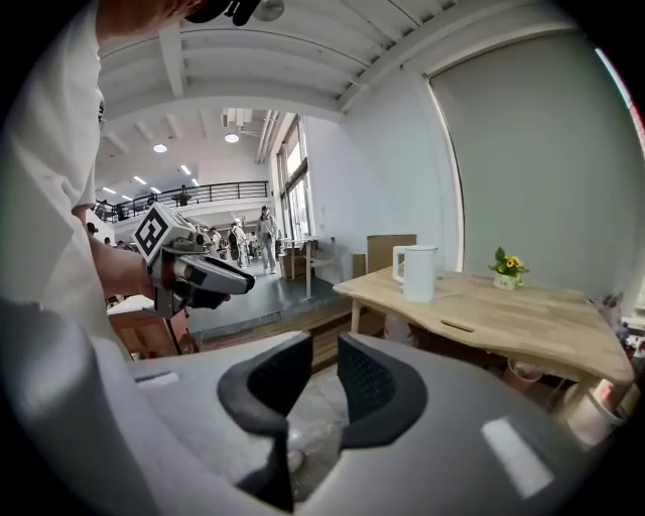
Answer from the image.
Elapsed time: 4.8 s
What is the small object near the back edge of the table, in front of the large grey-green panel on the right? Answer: It is a small pot of yellow flowers with green leaves.
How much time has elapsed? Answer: The elapsed time is 4.8 seconds.
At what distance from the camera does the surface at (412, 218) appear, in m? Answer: around 1.26 m
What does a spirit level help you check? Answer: It helps you check whether a surface is perfectly horizontal or vertical.
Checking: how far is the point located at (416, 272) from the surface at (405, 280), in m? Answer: around 0.08 m
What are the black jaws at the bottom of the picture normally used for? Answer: Gripping and holding objects
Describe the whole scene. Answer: The view is from a gripper in a bright indoor space with white walls and a high ceiling. A wooden table on the right holds a pale pitcher-like vessel and a small potted plant, while a person in a white top stands close by on the left with another gripper device. Farther back there are more people, tall windows and an upper level with a railing.
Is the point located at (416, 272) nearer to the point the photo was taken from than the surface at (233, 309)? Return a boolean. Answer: true
